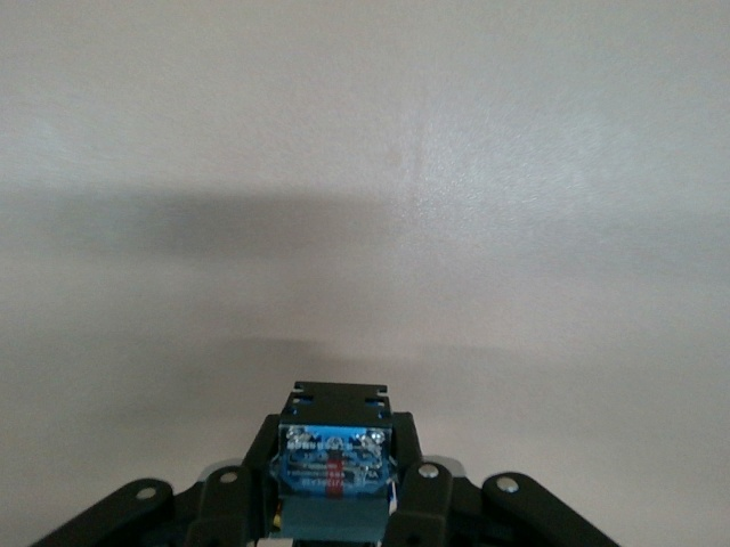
- pixel (112, 235) distance to camera: 0.203 meters.
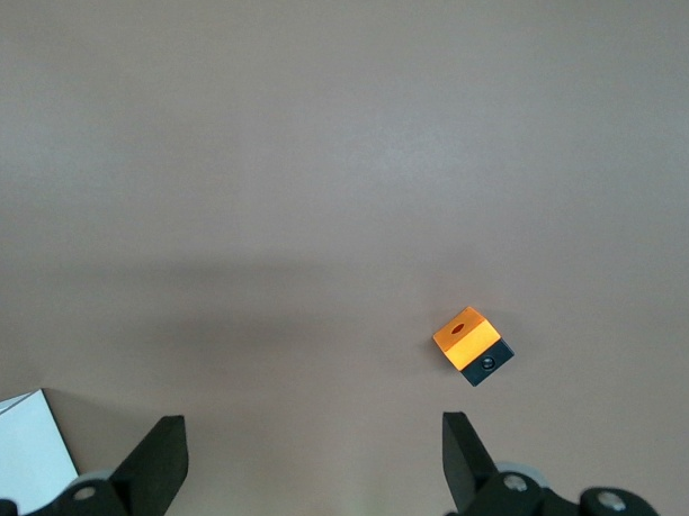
- pixel (91, 506) distance to camera: 0.098 meters.
